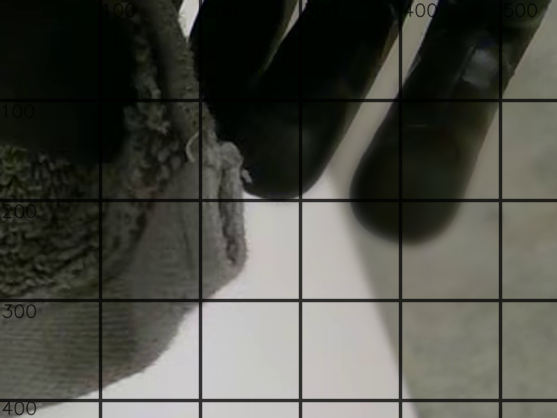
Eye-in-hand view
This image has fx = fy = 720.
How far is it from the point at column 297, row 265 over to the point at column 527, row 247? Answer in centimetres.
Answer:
16.5
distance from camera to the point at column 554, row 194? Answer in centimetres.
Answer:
52.1
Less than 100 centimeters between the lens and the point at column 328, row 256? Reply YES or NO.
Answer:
YES
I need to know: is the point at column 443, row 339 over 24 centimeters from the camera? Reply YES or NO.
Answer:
YES
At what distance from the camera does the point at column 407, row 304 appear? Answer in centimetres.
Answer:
57.2
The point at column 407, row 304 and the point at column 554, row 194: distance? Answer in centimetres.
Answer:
13.3
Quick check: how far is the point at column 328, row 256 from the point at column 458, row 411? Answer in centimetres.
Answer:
16.1
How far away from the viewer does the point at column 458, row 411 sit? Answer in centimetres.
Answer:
56.8
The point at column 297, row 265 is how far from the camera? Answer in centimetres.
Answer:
50.5
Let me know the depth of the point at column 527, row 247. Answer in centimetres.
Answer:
53.3
